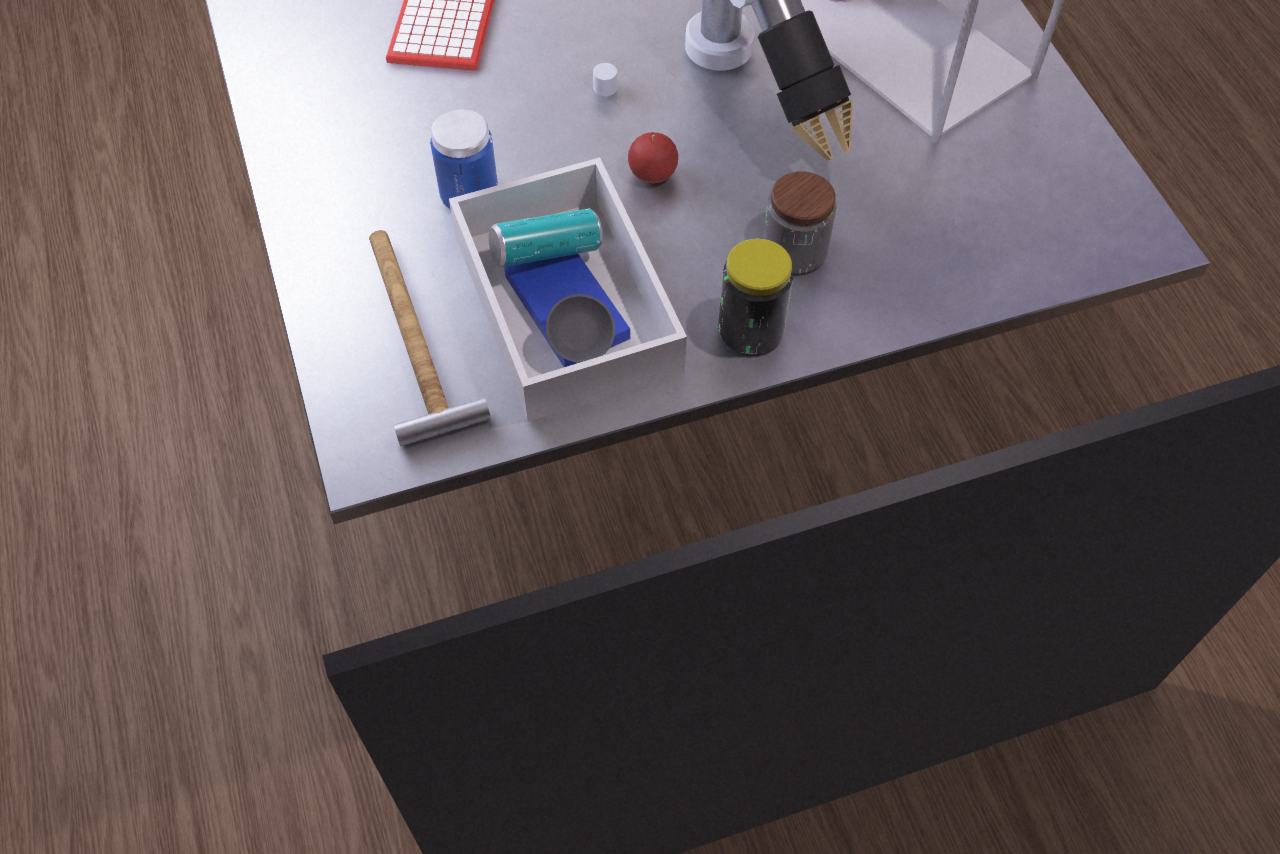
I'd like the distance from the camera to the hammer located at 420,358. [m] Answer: About 1.57 meters
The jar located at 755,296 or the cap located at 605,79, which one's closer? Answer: The jar
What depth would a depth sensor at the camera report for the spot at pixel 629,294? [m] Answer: About 1.65 meters
